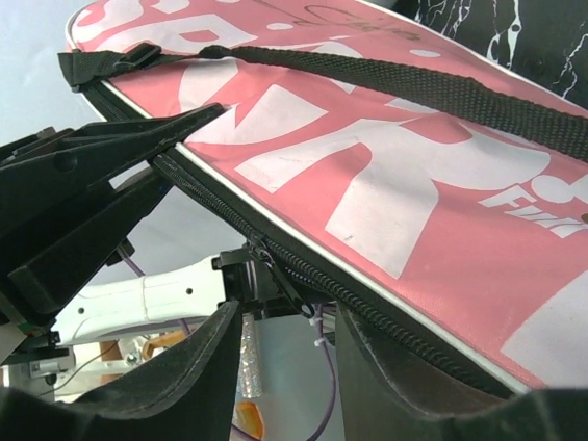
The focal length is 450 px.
If the black webbing strap @ (547,123) slid straight toward the gripper, which way would it move across this image, right or left?
Answer: Left
In a swap of the zipper @ (284,255) and the black webbing strap @ (547,123), is the black webbing strap @ (547,123)'s trip across the image toward the left or right?
Answer: Left
To push the bag @ (431,190) off the farther of the photo's left and right edges, which side of it do I poke, right or left?
Answer: Right
Moving the bag @ (431,190) the greatest distance sideways to touch a side border, which border, left or right, would it touch?
Answer: Left
